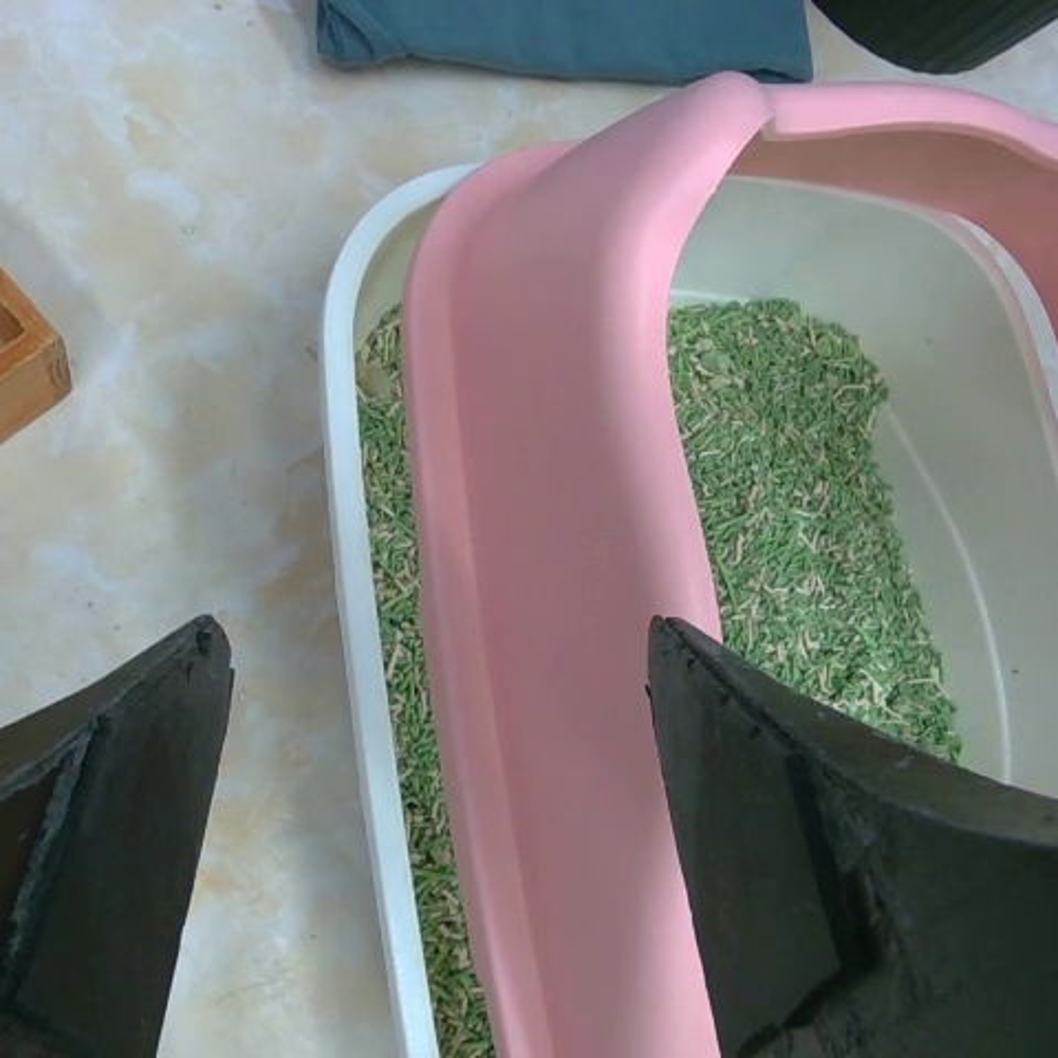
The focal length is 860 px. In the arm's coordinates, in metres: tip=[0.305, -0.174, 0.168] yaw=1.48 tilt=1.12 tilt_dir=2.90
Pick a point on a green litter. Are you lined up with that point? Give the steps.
Green litter: at (779, 391)
Going straight down, the gripper lands at: (360, 669)
Gap right in the picture ≈ 0.188 m
Gap up in the picture ≈ 0.124 m
Picture right, in the arm's axes = (cos(yaw), sin(yaw)) = (cos(1.48), sin(1.48)) = (0.091, 0.996)
Picture up, in the arm's axes = (-sin(yaw), cos(yaw)) = (-0.996, 0.091)
Move = gap right · picture right + gap up · picture up = 0.188 · (0.091, 0.996) + 0.124 · (-0.996, 0.091) = (-0.106, 0.199) m
New position = tip + move = (0.305, -0.174) + (-0.106, 0.199) = (0.199, 0.025) m
Distance to move = √((-0.106)² + 0.199²) = 0.225 m
Lined up (within 0.02 m)? 0.225 ≥ 0.02, so no
